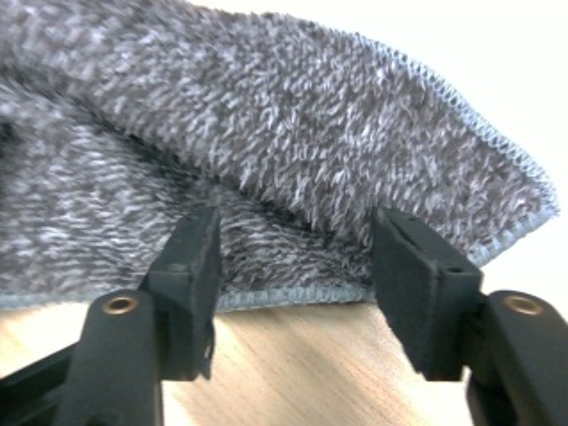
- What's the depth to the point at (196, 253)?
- 0.076 m
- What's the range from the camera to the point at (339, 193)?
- 0.106 m
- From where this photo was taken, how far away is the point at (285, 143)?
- 0.110 m
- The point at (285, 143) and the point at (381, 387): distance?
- 0.074 m
